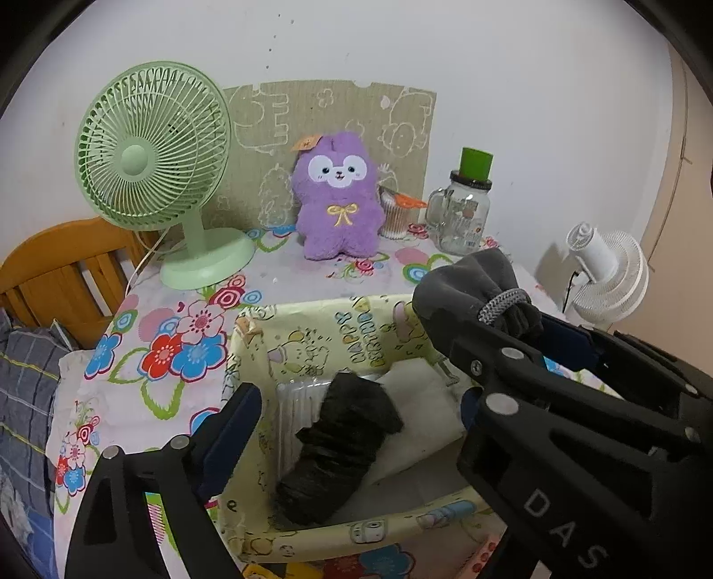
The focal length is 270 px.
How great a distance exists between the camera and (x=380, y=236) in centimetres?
48.6

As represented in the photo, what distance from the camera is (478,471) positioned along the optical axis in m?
0.045

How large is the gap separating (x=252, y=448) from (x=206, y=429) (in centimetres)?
7.2

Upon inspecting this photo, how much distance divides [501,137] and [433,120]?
16.5 centimetres

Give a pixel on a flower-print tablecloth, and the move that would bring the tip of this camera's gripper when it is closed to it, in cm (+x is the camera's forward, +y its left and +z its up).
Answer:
(178,338), offset (14.9, 21.9, 0.2)

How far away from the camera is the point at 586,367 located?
0.085 metres

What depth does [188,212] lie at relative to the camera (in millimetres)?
278

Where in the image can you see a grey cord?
(501, 305)

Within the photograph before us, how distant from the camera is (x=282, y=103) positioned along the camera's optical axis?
35.2cm

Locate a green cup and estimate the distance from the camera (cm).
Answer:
(476,162), 35.2 cm

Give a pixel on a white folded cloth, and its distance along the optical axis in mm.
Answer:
[424,401], 177 mm

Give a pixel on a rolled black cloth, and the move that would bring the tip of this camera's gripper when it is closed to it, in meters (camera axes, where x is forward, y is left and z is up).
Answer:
(343, 445), offset (0.017, 0.009, -0.044)

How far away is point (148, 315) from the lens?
0.302 m

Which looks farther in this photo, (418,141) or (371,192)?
(418,141)

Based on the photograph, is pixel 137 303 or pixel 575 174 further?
pixel 575 174

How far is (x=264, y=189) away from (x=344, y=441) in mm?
460

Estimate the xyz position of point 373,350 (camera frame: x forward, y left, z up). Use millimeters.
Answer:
(224, -11, -32)

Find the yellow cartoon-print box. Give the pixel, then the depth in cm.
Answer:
[311,329], 19.8 cm

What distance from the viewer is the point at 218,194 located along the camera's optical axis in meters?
0.436

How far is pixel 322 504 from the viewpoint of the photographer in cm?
12.7

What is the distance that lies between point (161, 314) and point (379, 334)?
0.302 metres

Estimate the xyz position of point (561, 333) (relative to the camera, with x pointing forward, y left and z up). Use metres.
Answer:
(0.097, -0.089, -0.010)
